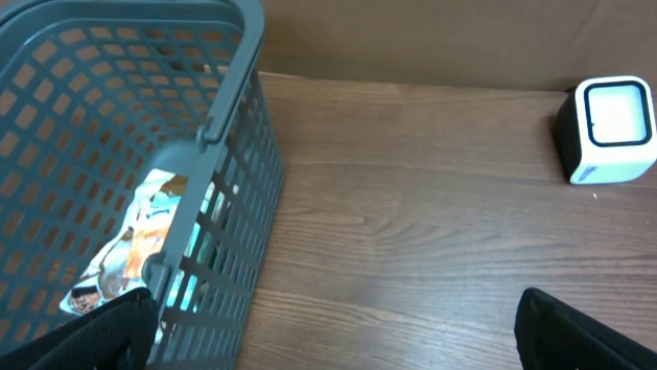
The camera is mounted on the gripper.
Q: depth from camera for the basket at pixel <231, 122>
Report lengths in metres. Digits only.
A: 0.255
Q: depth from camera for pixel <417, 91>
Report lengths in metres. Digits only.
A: 0.580
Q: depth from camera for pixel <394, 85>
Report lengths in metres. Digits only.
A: 0.592
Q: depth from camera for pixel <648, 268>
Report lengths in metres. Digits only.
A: 0.414
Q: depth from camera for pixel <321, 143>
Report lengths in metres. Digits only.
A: 0.559
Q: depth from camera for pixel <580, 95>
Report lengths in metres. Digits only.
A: 0.436
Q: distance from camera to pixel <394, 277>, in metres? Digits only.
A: 0.451
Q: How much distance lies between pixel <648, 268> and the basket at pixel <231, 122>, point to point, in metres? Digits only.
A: 0.518
